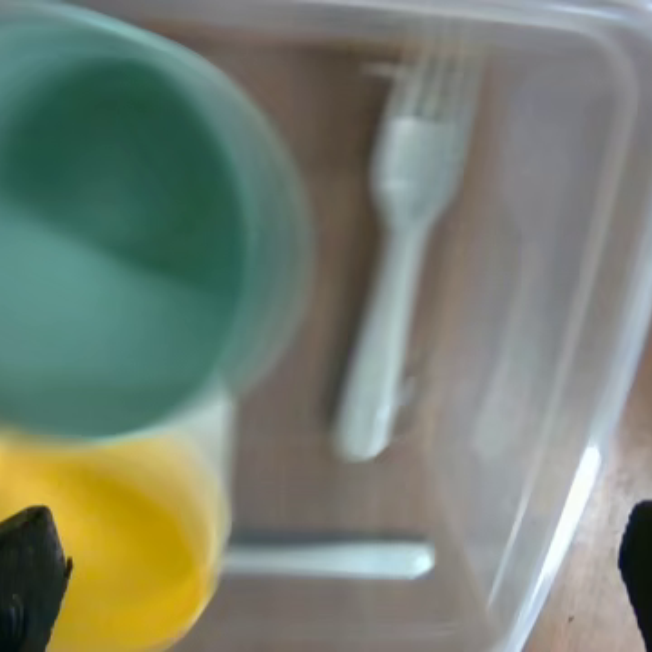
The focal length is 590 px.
How far should you strafe to line up with the yellow cup located at (133, 591)? Reply in plain English.

Maybe 0.057m left.

How far should you strafe to line up with the container located at (555, 232)? Reply in plain English.

Maybe 0.075m right.

How far should you strafe to line up with the pale grey fork located at (422, 147)? Reply in plain English.

Maybe 0.025m right.

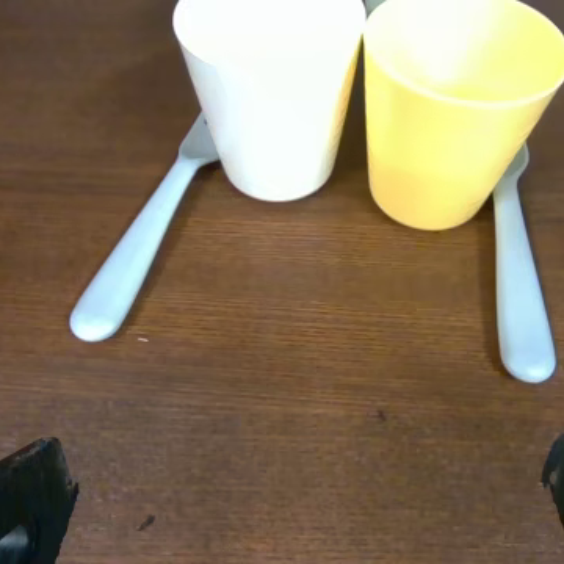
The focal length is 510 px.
How far should you strafe to line up with the white cup located at (276, 115)? Reply in plain English.

Maybe 0.016m left.

How far should you strafe to line up with the yellow cup located at (467, 57)? Reply in plain English.

Maybe 0.066m right.

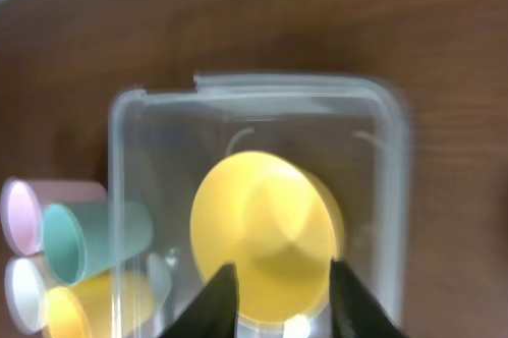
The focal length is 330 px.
How far should you strafe to line up with the container located at (325, 120)? Reply in plain English.

Maybe 0.036m right.

How far should you strafe to line up with the yellow cup located at (266, 217)? Reply in plain English.

Maybe 0.009m left.

